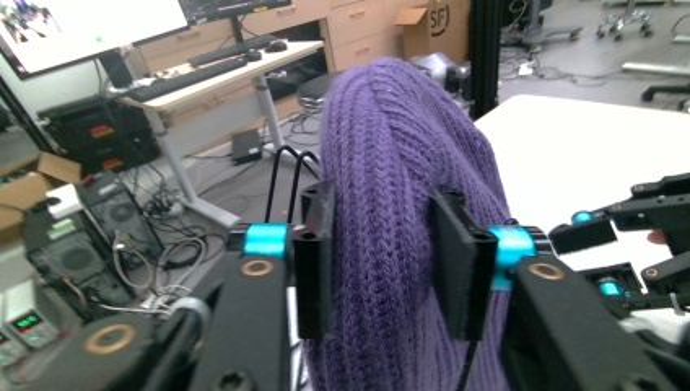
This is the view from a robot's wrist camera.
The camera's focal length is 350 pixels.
the purple hat at column 399, row 163 range from camera (centimetres):
10.8
est. distance the purple hat at column 399, row 163 to the point at column 344, row 196 (centimetres):
2.1
camera-to-point at column 12, row 131 distance (centimetres):
210.6
d_depth(the point at column 56, row 129, the point at column 280, row 212) (centimetres):
46.7
the point at column 521, row 162 range from camera (centimetres):
48.8
estimated depth of the point at column 233, row 100 (centimetres):
181.0
measured distance the point at column 521, row 162 to the point at column 436, row 193 (centimetres):
44.2
Euclidean the point at column 56, row 129–the point at column 12, row 131 (centimetres):
22.2
